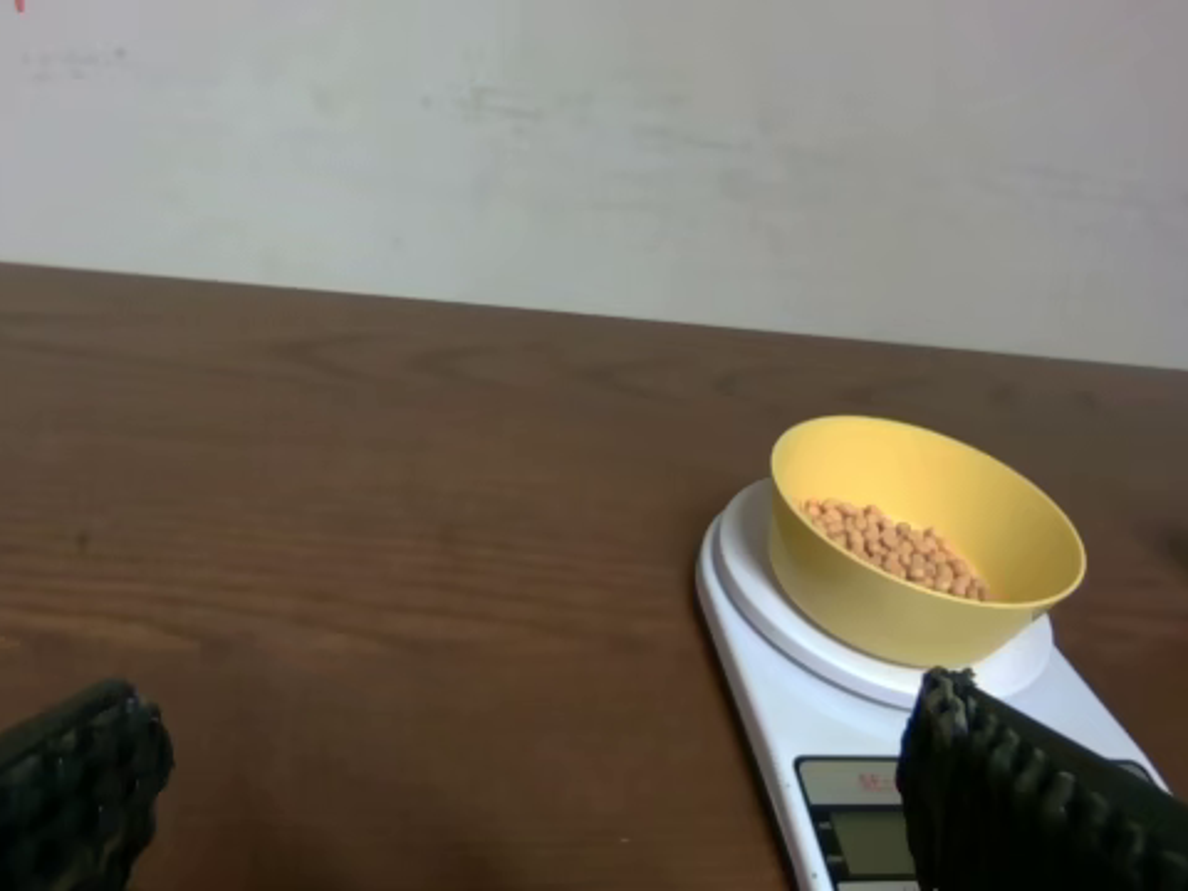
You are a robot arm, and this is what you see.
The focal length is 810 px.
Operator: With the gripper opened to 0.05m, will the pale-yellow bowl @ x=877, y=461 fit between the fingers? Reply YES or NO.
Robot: NO
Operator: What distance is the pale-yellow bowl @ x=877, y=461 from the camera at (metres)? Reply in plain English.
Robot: The camera is separated from the pale-yellow bowl @ x=877, y=461 by 0.365m.
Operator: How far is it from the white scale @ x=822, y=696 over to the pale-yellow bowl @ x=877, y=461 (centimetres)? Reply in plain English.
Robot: In the real scene, the white scale @ x=822, y=696 and the pale-yellow bowl @ x=877, y=461 are separated by 12.0cm, point to point.
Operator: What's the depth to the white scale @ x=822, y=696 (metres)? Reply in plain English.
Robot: The camera sees the white scale @ x=822, y=696 at a depth of 0.297m.
